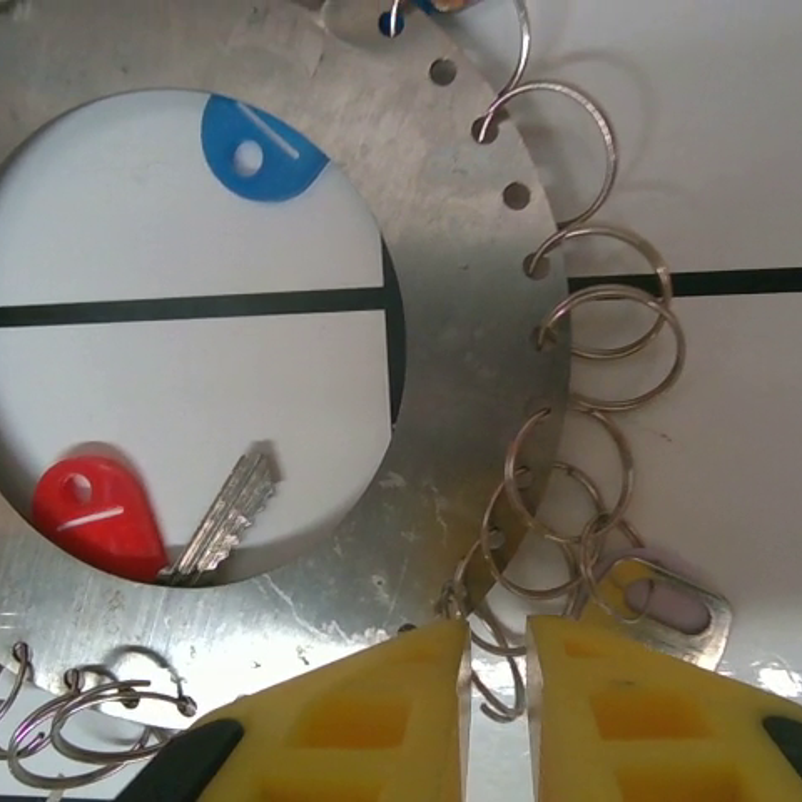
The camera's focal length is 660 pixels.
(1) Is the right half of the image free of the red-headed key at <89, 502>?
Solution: Yes.
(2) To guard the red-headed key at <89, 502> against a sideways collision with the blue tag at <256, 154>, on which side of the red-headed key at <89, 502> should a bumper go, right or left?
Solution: Right.
